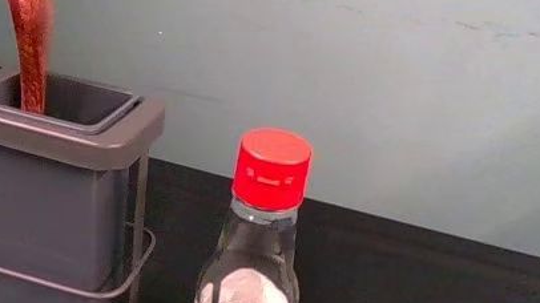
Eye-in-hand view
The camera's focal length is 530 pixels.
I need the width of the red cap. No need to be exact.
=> around 3 cm
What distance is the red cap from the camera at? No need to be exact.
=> around 20 cm
